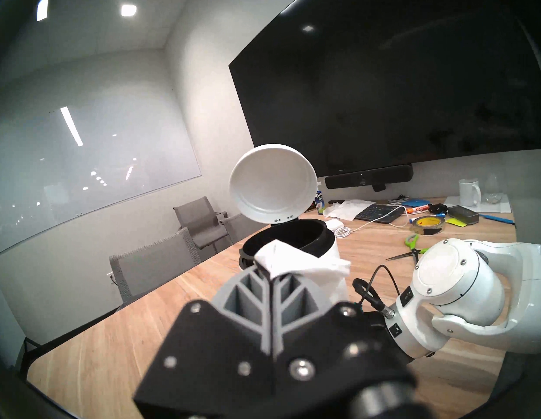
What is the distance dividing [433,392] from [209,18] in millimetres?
2539

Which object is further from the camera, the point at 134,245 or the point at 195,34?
the point at 134,245

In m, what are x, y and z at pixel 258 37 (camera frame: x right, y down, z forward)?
(-0.076, -1.052, 1.174)

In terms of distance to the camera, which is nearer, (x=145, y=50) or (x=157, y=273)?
(x=157, y=273)

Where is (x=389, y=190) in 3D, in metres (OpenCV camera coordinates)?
(0.640, -0.104, 1.099)

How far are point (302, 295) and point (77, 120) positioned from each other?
9.902 ft

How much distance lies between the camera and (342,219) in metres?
1.05

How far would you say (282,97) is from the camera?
1228mm

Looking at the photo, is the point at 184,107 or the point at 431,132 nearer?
the point at 431,132

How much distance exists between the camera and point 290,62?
1090 millimetres

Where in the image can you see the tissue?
(299, 265)

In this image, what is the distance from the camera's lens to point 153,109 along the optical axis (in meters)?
2.46

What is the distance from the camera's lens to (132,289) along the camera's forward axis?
3.371ft

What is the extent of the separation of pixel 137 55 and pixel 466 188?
349.3cm

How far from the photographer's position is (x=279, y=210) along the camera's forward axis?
480mm

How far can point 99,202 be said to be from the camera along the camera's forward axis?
82.77 inches

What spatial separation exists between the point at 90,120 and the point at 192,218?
1.63m

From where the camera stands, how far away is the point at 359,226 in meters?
0.91
